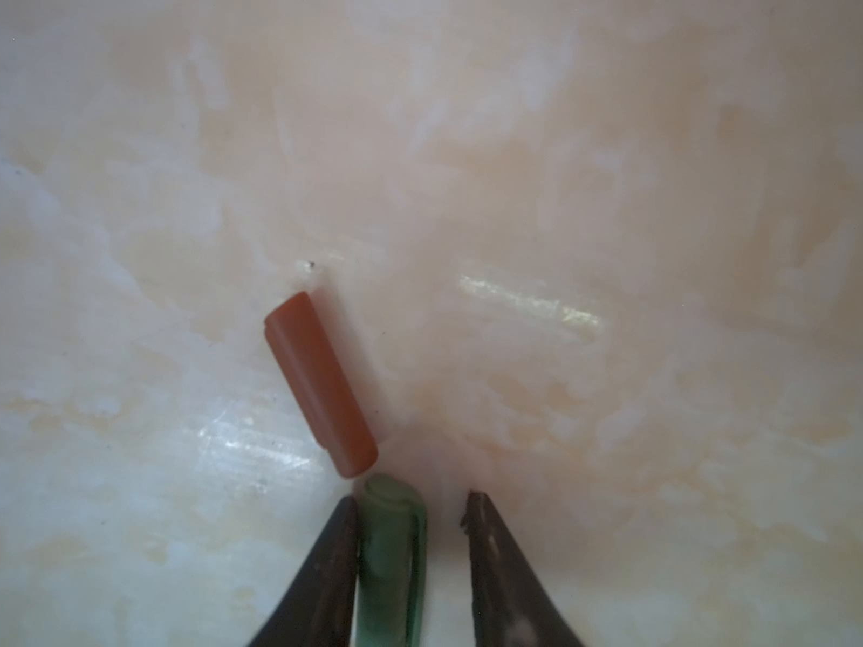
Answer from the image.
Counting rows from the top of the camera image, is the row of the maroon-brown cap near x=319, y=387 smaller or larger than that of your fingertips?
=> smaller
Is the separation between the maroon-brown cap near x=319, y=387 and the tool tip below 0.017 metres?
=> no
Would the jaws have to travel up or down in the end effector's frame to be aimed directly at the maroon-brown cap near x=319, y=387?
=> up
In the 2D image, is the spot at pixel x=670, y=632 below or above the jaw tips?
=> below
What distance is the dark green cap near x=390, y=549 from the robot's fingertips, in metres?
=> 0.008
